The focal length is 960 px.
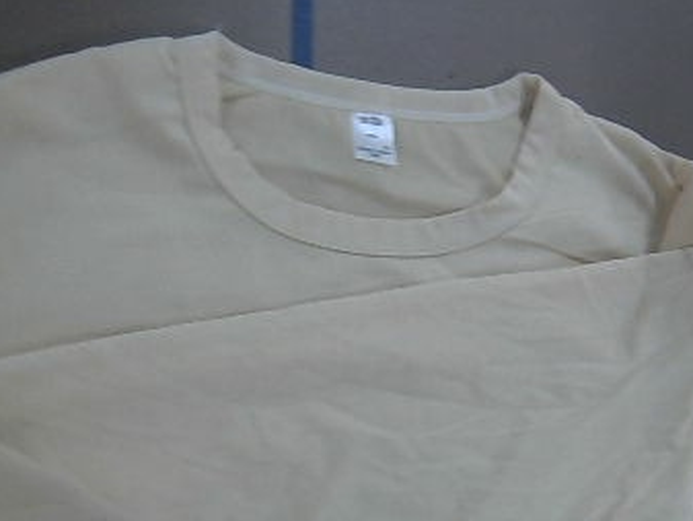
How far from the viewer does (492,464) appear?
41.8 centimetres

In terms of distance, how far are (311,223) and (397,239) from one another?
41 millimetres

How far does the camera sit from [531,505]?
1.368ft

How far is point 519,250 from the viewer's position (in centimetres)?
45.6

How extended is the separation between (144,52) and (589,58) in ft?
0.744

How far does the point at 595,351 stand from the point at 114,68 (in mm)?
248

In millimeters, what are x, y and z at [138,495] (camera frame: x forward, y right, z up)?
(368, -79, -89)

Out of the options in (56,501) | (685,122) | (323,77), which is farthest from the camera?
(685,122)

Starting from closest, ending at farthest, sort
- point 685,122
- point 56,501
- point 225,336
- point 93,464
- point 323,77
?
point 56,501, point 93,464, point 225,336, point 323,77, point 685,122

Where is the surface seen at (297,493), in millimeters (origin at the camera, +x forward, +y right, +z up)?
(388, -20, -95)

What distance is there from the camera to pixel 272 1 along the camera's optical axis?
1.456 feet

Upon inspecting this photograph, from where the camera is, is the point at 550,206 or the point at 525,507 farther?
the point at 550,206

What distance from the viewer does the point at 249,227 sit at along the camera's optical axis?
1.357 feet

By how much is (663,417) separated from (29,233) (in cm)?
29.3

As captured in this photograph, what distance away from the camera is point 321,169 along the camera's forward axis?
431 millimetres

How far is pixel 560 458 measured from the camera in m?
0.430

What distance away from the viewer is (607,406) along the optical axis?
0.446 metres

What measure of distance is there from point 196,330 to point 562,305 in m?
0.174

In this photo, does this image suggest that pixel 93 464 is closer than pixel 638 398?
Yes

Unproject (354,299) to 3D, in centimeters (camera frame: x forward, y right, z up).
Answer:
(42.0, 0.4, -1.7)

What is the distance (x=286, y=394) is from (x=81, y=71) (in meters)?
0.152

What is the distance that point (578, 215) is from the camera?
47.1cm

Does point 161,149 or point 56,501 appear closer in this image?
point 56,501
